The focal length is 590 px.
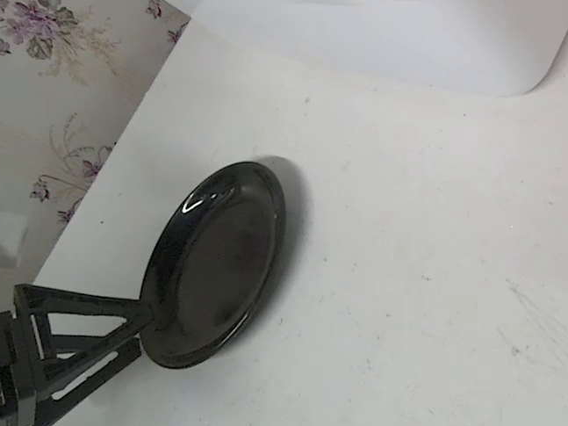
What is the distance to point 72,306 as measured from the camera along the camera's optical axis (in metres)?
0.45

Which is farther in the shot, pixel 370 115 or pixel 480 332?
pixel 370 115

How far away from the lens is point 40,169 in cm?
76.9

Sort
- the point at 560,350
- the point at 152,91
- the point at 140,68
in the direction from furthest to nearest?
the point at 140,68 > the point at 152,91 > the point at 560,350

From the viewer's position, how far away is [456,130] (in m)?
0.37

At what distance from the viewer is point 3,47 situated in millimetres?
727

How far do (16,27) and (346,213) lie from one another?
1.538 feet

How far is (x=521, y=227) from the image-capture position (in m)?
0.31

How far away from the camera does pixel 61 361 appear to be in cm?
43.6

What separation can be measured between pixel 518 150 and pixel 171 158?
1.252 ft

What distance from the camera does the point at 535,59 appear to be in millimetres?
316

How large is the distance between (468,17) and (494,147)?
9.4 cm

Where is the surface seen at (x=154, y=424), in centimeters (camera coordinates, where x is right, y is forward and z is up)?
(-8.1, 48.3, -13.9)

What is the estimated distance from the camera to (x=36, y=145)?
76.1cm

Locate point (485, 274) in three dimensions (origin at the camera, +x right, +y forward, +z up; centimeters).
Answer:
(11.2, 31.9, -3.3)

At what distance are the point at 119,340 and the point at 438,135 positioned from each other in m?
0.25

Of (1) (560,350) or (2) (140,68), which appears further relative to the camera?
(2) (140,68)

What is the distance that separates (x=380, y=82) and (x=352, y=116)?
3.3cm

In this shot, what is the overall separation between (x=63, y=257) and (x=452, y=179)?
0.46 metres

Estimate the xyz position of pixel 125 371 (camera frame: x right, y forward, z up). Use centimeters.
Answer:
(-11.1, 53.9, -11.4)

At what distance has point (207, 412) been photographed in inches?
17.50

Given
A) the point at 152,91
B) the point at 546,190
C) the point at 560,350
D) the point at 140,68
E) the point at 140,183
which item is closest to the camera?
the point at 560,350

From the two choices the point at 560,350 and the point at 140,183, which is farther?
the point at 140,183
